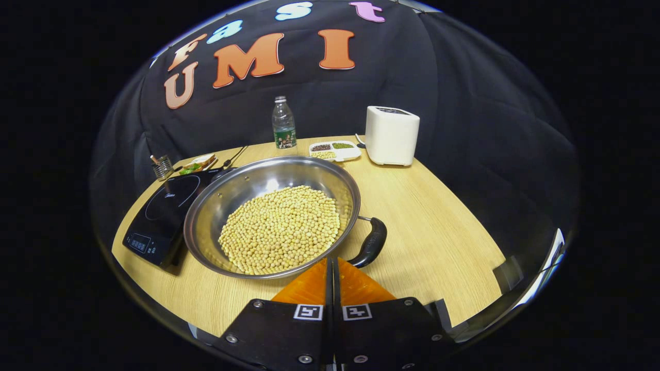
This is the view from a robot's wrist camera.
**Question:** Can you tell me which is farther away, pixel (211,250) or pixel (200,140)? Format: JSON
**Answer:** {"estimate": "pixel (200,140)"}

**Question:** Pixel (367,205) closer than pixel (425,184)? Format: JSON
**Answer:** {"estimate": true}

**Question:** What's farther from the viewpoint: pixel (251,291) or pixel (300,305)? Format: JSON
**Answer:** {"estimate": "pixel (251,291)"}

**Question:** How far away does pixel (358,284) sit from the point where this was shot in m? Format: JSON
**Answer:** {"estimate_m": 0.093}

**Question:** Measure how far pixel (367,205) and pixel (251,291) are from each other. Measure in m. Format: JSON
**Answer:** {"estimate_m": 0.248}

